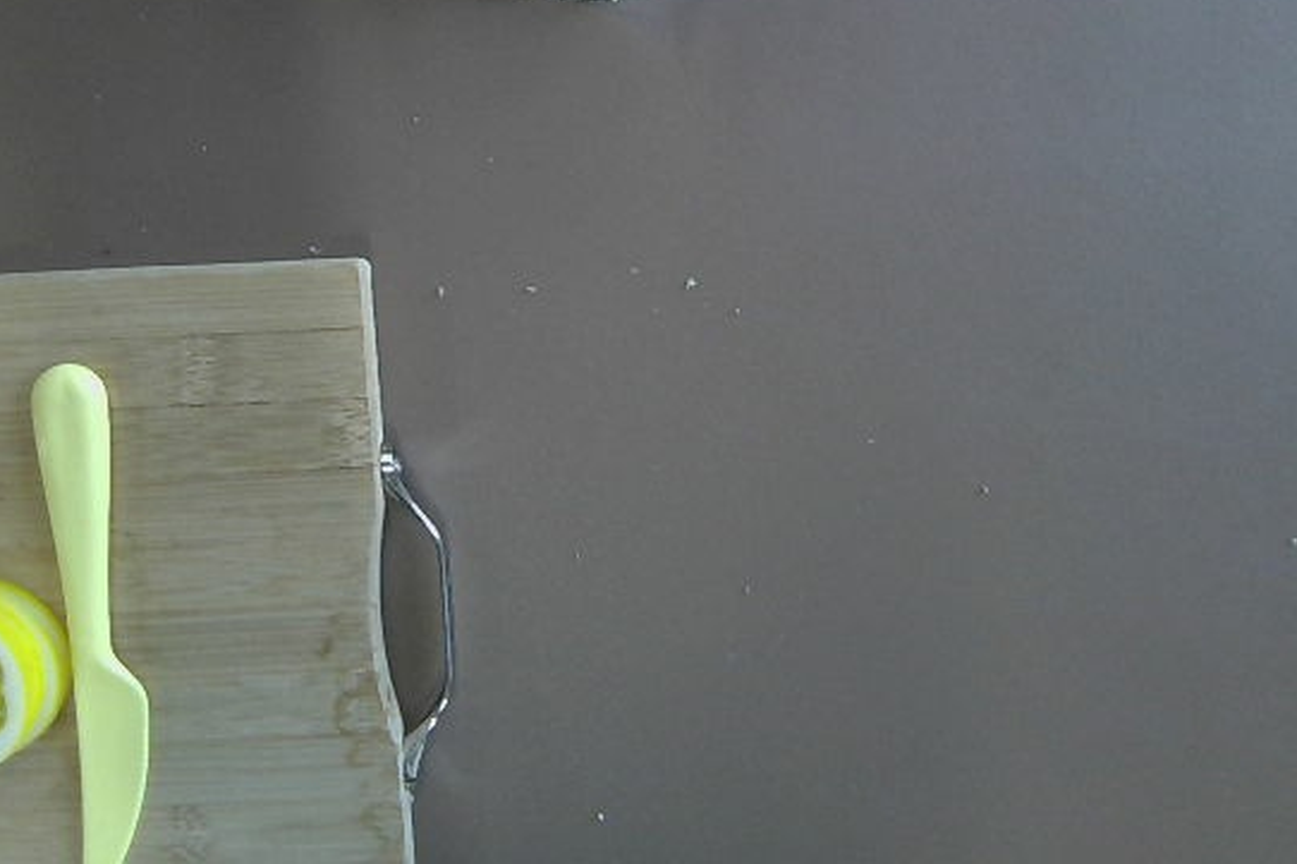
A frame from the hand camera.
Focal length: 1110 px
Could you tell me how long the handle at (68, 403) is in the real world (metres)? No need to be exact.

roughly 0.09 metres

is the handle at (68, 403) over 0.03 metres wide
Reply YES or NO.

NO

